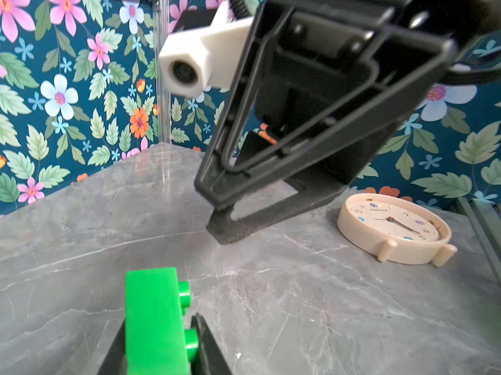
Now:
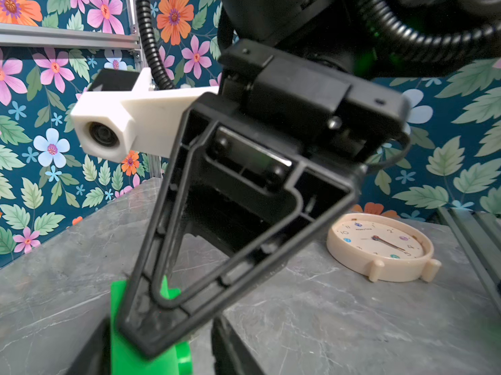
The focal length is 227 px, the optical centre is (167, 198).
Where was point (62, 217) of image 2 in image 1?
[68, 171]
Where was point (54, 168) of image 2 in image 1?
[61, 119]
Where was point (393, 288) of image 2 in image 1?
[401, 270]
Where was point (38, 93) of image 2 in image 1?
[47, 32]
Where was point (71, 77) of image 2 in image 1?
[83, 19]
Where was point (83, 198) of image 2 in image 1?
[90, 155]
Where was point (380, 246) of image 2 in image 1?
[394, 228]
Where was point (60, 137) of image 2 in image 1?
[69, 86]
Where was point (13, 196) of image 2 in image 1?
[18, 144]
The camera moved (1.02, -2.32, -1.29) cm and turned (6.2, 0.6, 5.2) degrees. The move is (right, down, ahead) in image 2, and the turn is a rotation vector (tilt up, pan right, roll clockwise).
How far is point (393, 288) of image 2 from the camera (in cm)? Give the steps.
In image 1: (401, 270)
Lens distortion: small, but non-square pixels can throw off triangulation
Estimated depth ≈ 32.8 cm
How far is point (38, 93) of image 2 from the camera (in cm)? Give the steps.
In image 1: (47, 32)
Lens distortion: small, but non-square pixels can throw off triangulation
Estimated depth ≈ 48.8 cm
